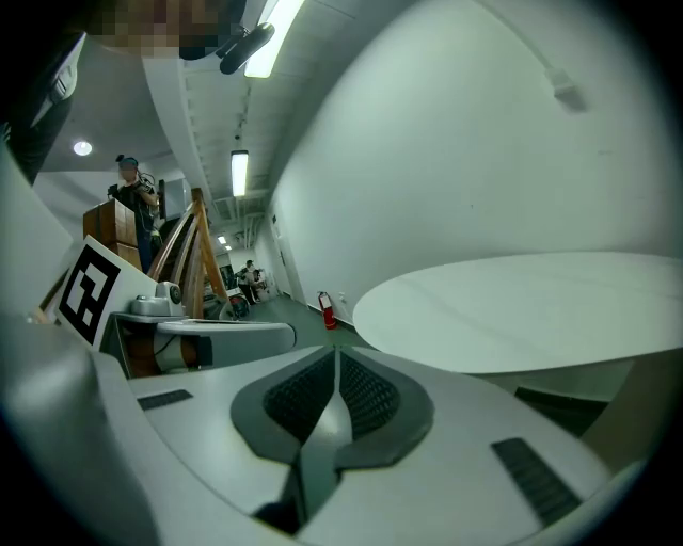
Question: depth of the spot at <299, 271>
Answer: 2.63 m.

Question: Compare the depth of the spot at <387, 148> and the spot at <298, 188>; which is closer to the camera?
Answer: The spot at <387, 148>.

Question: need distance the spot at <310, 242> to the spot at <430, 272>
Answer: 1.61 m.

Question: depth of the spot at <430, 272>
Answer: 0.58 m.

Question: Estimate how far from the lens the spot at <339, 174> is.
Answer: 1.17 m.

